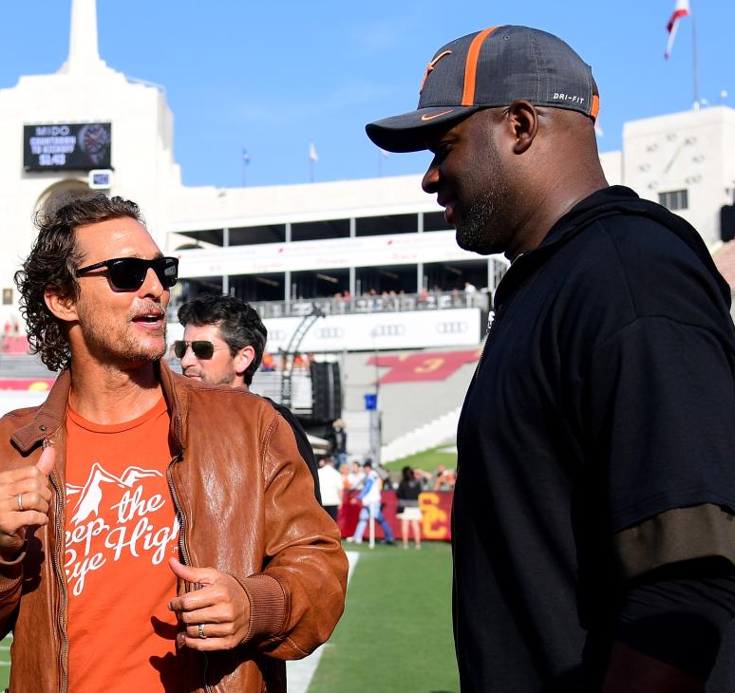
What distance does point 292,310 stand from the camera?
56501 millimetres

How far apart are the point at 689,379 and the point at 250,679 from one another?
1.55m

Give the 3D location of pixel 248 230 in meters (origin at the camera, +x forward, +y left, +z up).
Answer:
(66.03, 7.23, 7.05)

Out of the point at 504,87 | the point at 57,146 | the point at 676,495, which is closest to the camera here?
the point at 676,495

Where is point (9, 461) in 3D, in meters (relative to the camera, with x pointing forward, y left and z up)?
(2.87, 0.94, -0.30)

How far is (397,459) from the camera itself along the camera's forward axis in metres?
36.3

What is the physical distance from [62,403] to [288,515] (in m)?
0.74

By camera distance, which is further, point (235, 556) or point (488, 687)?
point (235, 556)

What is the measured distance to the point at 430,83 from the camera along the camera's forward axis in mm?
2056

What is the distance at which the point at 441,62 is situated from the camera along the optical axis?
2.05 m

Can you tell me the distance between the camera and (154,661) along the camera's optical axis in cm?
270

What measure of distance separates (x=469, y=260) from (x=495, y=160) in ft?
181

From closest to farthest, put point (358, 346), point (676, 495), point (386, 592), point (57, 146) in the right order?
point (676, 495)
point (386, 592)
point (358, 346)
point (57, 146)

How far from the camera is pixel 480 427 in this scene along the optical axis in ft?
5.89

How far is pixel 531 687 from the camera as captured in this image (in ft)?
5.65

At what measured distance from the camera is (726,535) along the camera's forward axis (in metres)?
1.55

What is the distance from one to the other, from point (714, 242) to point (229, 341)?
5262 centimetres

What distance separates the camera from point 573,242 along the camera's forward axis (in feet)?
5.91

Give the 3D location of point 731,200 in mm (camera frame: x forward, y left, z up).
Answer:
(54698, -18381, 7357)

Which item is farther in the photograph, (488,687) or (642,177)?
(642,177)

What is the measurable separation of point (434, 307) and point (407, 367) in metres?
5.22

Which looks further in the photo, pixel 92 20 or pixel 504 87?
pixel 92 20

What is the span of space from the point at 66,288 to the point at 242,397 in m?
0.59
